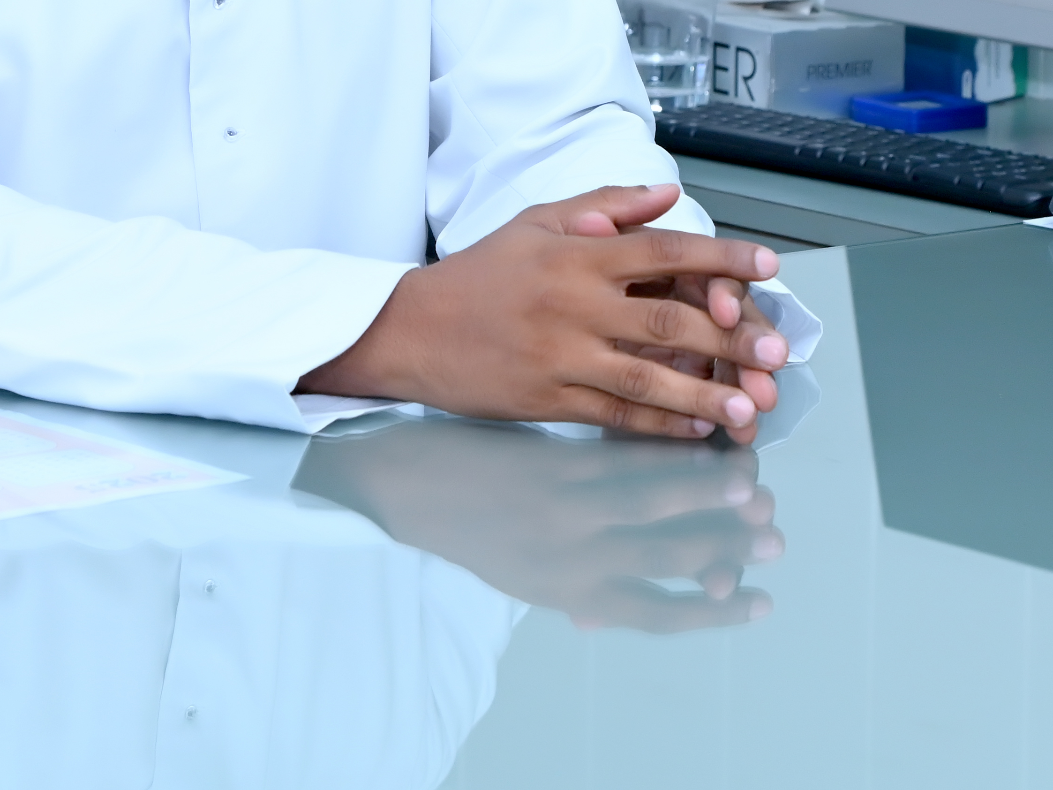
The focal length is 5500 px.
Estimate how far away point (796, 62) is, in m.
3.91
